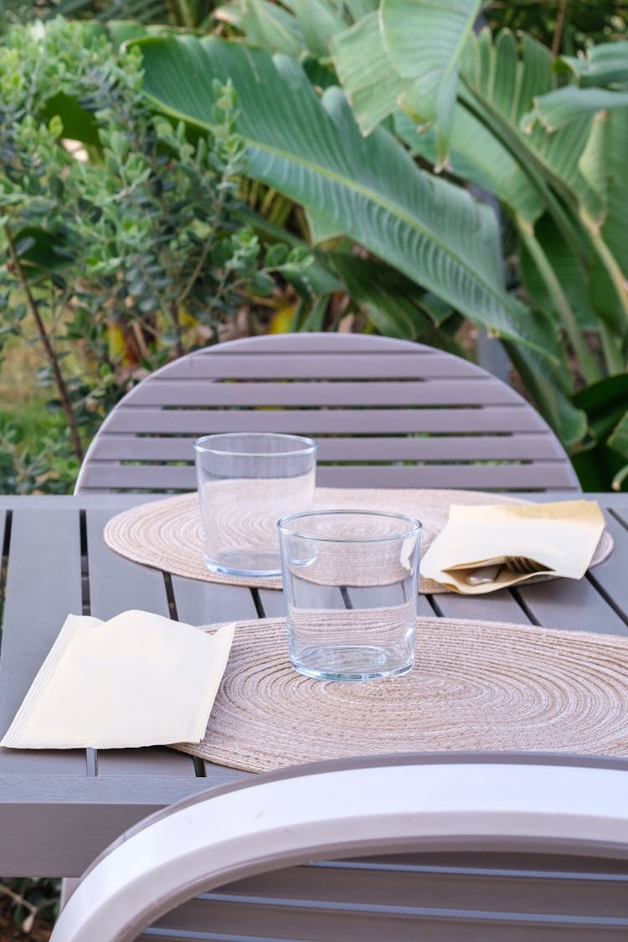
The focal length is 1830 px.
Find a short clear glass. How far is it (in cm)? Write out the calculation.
Pixel: (350, 592)
Opposite edges: (347, 511), (354, 680)
Span in pixels = sqrt((354 - 347)^2 + (680 - 511)^2) = 169 px
Actual span ≈ 10.2 cm
Distance = focal length * actual span / span in pixels = 1830 * 10.2 / 169 = 110.4 cm
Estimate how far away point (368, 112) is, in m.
2.19
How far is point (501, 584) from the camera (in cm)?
124.7
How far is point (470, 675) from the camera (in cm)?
109.9
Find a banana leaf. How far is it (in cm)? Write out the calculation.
Pixel: (343, 174)
Opposite edges: (149, 38), (555, 349)
Span in pixels = sqrt((555 - 149)^2 + (349 - 38)^2) = 511 px
Actual span ≈ 68.5 cm
Distance = focal length * actual span / span in pixels = 1830 * 68.5 / 511 = 245.3 cm
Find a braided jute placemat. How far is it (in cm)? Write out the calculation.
Pixel: (183, 540)
Opposite edges: (105, 540), (605, 532)
Span in pixels = sqrt((605 - 105)^2 + (540 - 532)^2) = 500 px
Actual span ≈ 38.1 cm
Distance = focal length * actual span / span in pixels = 1830 * 38.1 / 500 = 139.4 cm
